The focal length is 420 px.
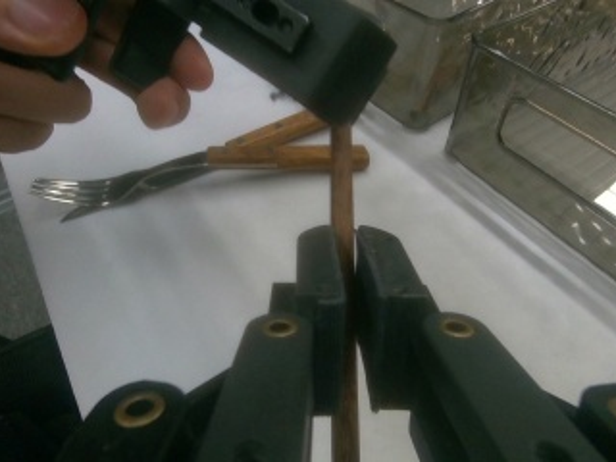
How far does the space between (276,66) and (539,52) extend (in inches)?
9.58

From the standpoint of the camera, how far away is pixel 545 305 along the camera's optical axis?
20.5 centimetres

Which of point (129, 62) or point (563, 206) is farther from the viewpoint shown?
point (563, 206)

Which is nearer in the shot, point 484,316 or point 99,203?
point 484,316

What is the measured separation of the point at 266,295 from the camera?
8.35 inches

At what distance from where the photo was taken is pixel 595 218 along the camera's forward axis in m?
0.200

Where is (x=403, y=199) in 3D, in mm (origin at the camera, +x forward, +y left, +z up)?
(249, -57, 19)

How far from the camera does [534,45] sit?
256 millimetres

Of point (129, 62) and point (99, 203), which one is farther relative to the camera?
point (99, 203)

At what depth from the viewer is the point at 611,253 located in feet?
0.665

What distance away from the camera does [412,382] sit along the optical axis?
71 millimetres

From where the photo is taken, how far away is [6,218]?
1.128m

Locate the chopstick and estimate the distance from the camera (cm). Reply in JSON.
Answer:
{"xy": [341, 181], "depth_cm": 9.6}

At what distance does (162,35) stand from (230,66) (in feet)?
0.676

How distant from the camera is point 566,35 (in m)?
0.275

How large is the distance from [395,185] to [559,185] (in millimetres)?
86

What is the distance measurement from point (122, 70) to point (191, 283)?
0.356 feet

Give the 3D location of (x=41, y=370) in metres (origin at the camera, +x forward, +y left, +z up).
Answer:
(0.328, 0.210, -0.110)
